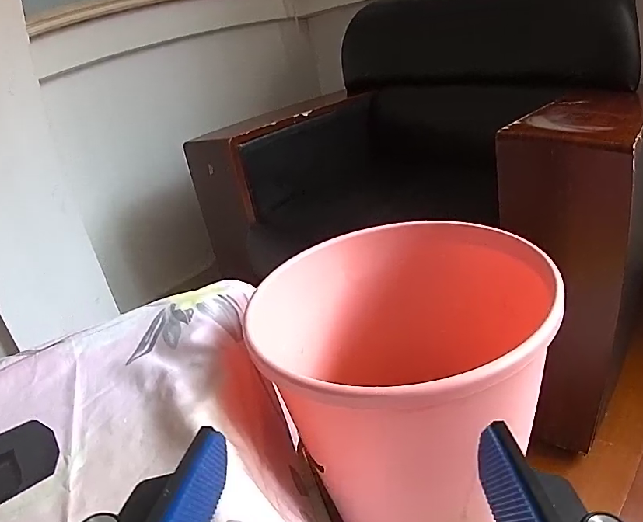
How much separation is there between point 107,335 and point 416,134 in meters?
0.918

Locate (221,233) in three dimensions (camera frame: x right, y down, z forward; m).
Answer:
(-0.232, -0.066, 1.094)

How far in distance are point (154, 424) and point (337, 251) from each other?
21.1cm

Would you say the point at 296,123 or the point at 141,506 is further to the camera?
the point at 296,123

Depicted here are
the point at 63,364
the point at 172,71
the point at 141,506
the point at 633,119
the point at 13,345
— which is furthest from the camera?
the point at 172,71

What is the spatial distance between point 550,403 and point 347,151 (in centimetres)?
76.7

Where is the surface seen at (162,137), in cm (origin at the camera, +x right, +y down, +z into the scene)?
(-48.1, -38.0, 136.2)

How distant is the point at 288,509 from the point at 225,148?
788 mm

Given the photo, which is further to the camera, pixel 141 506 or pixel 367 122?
pixel 367 122

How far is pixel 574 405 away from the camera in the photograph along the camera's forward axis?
0.653m

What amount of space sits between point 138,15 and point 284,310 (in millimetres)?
1213

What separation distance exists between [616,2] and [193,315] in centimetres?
105.5

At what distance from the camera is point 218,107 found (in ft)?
4.854

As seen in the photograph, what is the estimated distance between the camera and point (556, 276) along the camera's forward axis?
0.956 ft

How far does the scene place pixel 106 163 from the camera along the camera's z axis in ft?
4.120

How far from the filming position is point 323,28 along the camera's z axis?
1597 mm

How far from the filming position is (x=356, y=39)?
1.258m

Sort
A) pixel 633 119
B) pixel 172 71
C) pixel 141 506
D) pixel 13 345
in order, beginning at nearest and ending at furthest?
1. pixel 141 506
2. pixel 633 119
3. pixel 13 345
4. pixel 172 71

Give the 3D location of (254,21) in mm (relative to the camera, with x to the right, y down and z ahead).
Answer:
(-233, -812, 1467)

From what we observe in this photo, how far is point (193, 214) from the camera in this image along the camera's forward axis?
58.82 inches

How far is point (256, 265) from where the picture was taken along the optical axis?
98.0 centimetres

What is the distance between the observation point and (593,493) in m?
0.614
